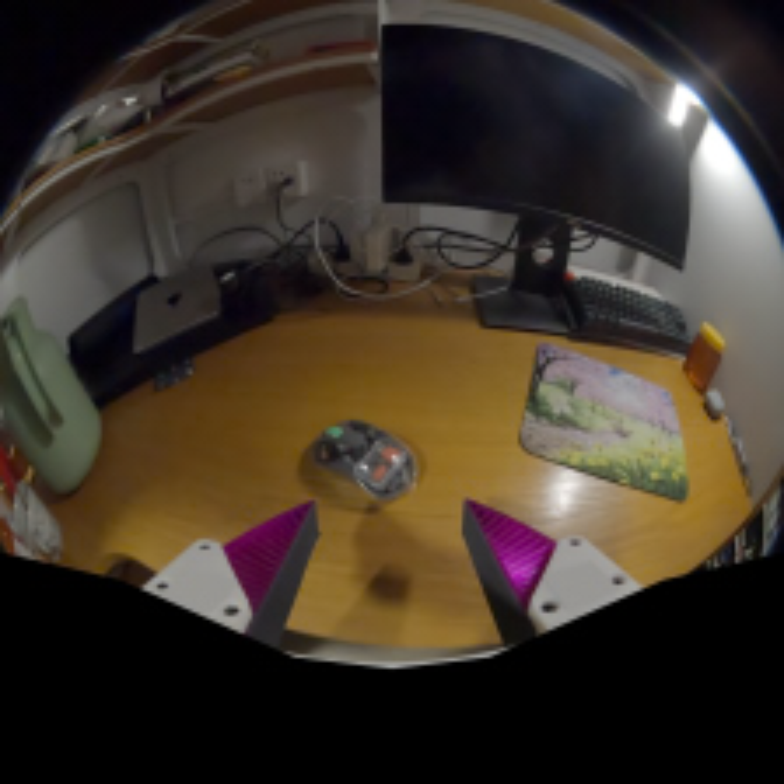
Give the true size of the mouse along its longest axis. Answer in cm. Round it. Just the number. 9
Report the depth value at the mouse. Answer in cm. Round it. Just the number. 26
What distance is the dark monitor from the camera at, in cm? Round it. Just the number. 27
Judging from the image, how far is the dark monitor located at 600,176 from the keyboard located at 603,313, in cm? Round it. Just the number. 23
